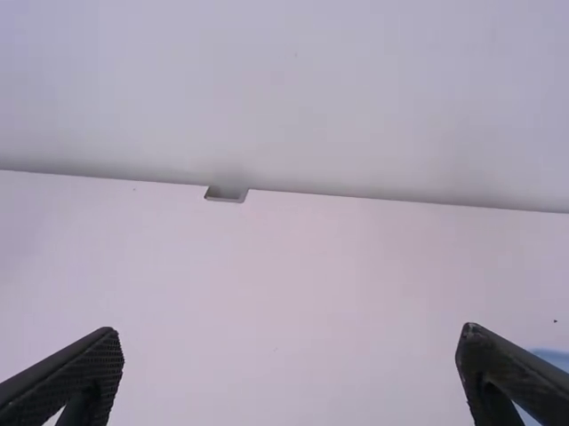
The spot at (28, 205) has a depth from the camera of 21.8 in.
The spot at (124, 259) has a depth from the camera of 18.1 in.
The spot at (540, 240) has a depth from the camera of 16.8 in.
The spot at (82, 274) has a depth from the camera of 17.7 in.
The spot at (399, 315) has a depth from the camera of 14.8 in.
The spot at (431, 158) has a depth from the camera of 18.0 in.
